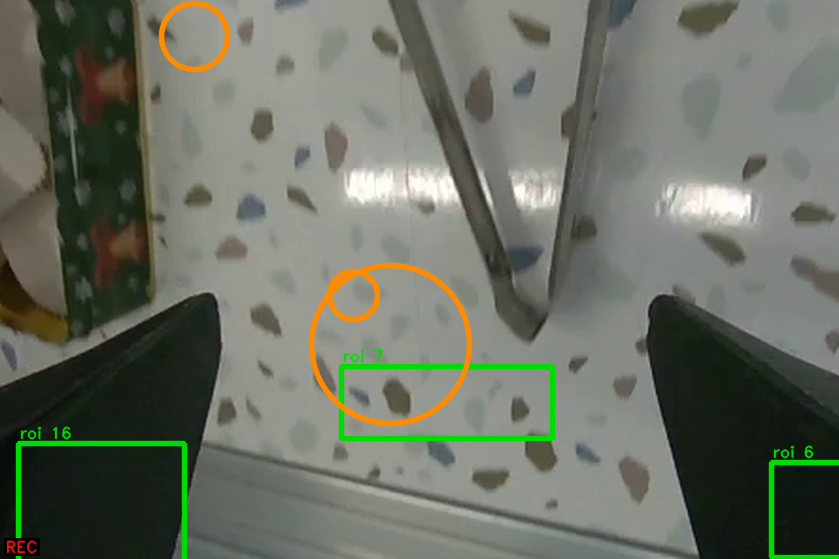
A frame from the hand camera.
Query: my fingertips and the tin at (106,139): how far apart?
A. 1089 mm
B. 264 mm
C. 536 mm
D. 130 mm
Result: B
